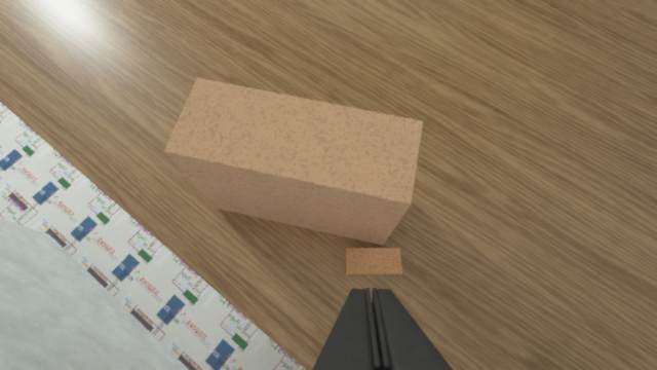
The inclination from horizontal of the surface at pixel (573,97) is 0°.
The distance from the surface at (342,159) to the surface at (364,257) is 18.4 cm.
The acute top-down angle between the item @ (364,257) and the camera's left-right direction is 0°.
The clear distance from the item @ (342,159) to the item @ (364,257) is 0.6 cm.
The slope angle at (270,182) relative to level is 90°.
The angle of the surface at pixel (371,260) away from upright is 90°.
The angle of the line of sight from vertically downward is 22°.
